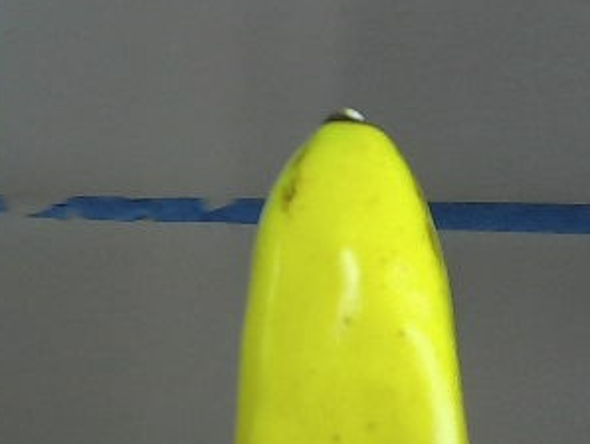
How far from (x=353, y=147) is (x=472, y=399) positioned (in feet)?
0.573

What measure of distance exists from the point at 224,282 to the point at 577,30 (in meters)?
0.156

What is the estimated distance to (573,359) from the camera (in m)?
0.299

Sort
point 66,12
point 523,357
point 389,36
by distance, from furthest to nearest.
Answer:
point 66,12, point 389,36, point 523,357

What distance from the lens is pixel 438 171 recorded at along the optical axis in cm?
32.5

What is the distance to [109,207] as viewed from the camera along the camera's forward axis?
37.7 centimetres

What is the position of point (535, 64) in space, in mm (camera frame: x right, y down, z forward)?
(83, -54, 317)

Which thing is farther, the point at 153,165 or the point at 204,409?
the point at 153,165

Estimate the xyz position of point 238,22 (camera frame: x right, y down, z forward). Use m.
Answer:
(-0.023, -0.080, 0.366)

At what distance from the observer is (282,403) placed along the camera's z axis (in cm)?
13.4

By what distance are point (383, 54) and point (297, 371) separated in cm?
22.4

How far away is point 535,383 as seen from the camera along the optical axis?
303mm

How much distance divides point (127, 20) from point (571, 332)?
219 mm

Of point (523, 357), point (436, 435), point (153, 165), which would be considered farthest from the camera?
point (153, 165)

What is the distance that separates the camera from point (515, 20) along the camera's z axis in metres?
0.322

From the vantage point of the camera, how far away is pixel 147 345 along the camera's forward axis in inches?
14.20

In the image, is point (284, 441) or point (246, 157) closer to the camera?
point (284, 441)

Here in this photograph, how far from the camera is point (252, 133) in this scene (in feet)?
1.168

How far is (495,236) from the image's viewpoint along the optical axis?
0.314 metres

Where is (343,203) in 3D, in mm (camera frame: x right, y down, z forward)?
(8, -3, 149)

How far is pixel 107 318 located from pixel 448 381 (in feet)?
0.835

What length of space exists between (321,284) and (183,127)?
0.239 metres

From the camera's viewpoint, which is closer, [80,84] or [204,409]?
[204,409]
